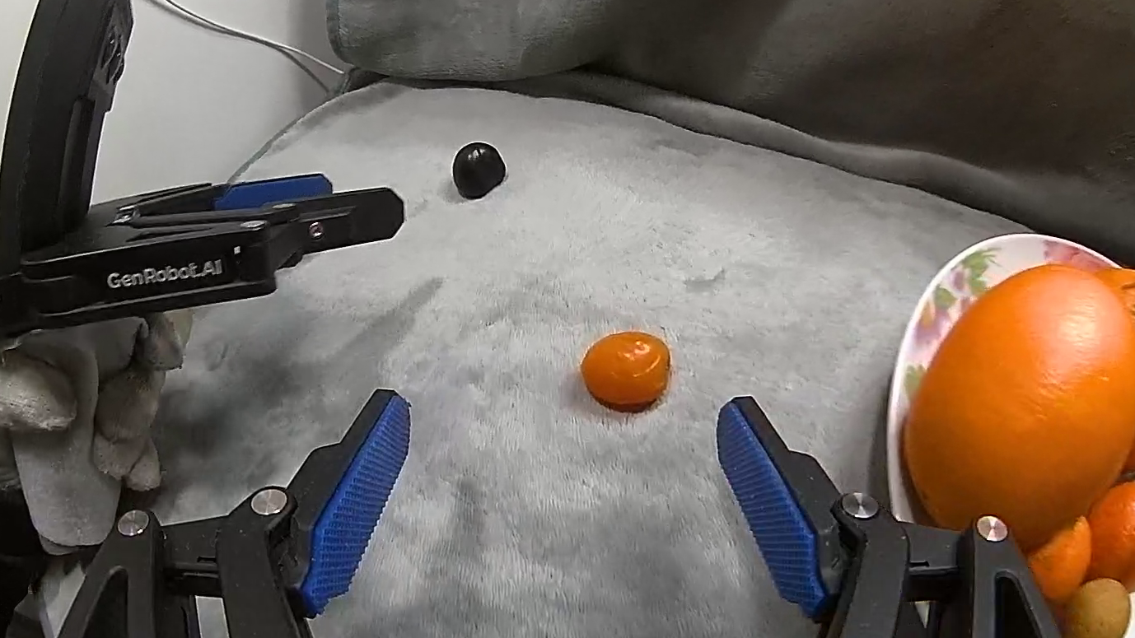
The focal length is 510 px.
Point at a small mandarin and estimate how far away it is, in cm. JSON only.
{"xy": [626, 369], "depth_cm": 15.5}
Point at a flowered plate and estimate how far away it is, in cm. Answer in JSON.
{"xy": [937, 297], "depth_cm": 13.1}
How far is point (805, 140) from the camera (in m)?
0.23
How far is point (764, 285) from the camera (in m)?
0.18
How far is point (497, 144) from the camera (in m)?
0.28
